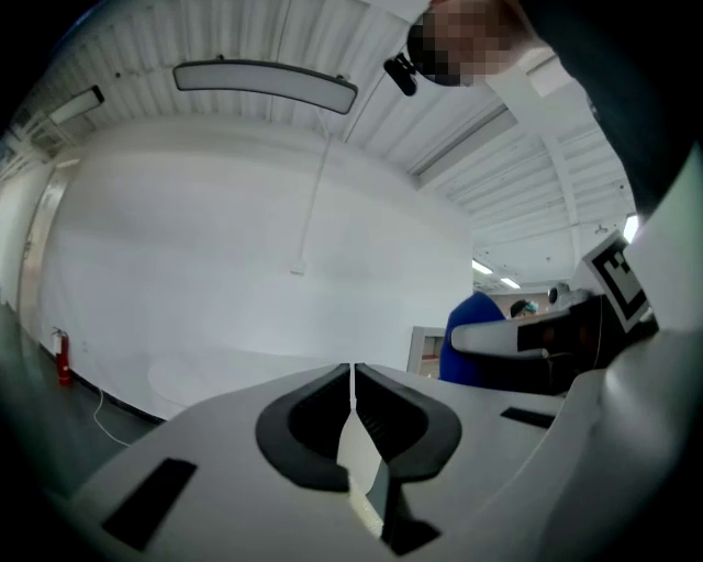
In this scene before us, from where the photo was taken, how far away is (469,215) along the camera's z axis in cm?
182.0

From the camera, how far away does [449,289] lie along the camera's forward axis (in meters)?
1.520

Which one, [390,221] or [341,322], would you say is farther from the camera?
[390,221]

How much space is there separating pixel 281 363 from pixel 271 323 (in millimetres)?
269

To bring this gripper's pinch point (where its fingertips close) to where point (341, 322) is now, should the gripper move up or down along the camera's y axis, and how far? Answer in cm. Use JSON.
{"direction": "down", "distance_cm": 21.8}

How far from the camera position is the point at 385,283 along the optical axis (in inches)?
49.54

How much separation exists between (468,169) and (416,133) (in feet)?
2.012

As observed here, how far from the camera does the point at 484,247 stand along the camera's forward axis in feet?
8.034

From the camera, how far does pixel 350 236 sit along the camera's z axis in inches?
47.25

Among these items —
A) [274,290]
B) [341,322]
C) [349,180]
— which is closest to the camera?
[274,290]

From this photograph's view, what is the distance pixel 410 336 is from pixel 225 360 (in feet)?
4.416

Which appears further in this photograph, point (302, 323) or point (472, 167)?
point (472, 167)

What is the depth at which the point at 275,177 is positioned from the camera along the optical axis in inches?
41.03

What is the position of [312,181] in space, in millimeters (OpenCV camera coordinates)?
(-298, -772, 1137)

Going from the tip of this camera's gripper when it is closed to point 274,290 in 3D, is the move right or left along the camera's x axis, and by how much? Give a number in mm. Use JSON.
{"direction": "left", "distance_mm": 494}

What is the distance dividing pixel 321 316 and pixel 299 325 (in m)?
0.153

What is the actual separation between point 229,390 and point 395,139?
2320mm

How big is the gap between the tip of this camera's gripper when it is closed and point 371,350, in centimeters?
115.1

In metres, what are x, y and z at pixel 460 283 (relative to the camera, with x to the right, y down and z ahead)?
(1.172, 0.014, 1.594)

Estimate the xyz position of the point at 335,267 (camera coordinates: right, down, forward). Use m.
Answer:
(-0.110, -0.105, 1.137)

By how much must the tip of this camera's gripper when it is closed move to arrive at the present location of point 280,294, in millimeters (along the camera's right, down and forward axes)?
(-454, 24, 887)

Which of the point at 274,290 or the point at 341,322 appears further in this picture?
the point at 341,322

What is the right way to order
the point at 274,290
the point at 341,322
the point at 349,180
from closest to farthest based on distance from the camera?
1. the point at 274,290
2. the point at 341,322
3. the point at 349,180

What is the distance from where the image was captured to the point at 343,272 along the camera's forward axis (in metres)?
1.152

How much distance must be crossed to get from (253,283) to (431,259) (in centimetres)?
147.0

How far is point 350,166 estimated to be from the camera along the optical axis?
1.270 metres

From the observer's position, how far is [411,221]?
4.672ft
